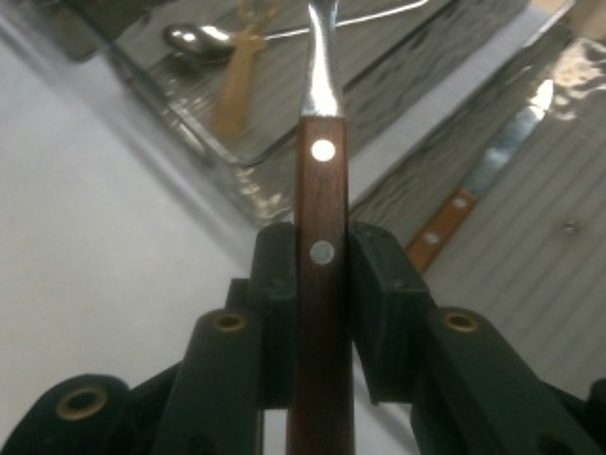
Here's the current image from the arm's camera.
<question>Of the wooden-handled fork at x=320, y=190 and the spoon at x=197, y=36, is the latter farther from the camera? Yes or no?</question>
<answer>yes</answer>
<question>Of point x=404, y=359 and point x=188, y=308, is the latter farther from the camera? Yes or no?</question>
<answer>yes</answer>
<question>Of point x=338, y=397 and point x=480, y=116, is the latter farther from the camera? Yes or no?</question>
<answer>yes</answer>
<question>Of point x=324, y=317 and point x=239, y=103, is the latter farther from the camera? Yes or no?</question>
<answer>yes</answer>
<question>Please report the distance between the lens and point x=239, y=33.</question>
<answer>27.5 centimetres</answer>
